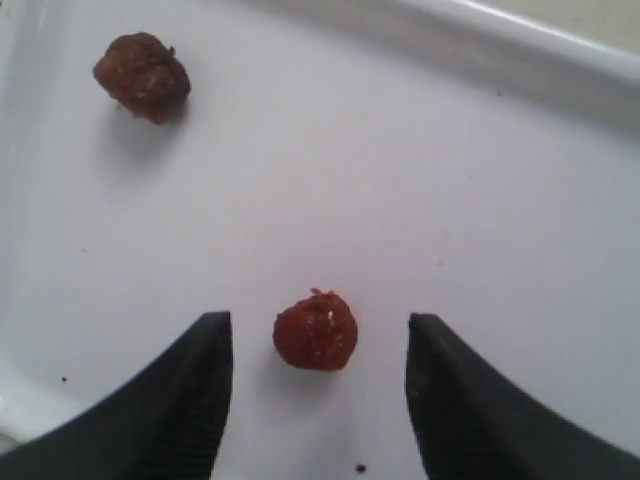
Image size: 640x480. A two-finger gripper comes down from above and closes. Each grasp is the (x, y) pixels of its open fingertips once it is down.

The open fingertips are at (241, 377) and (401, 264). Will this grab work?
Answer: Yes

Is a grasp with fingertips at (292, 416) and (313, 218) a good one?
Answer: Yes

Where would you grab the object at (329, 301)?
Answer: [[254, 293], [387, 356]]

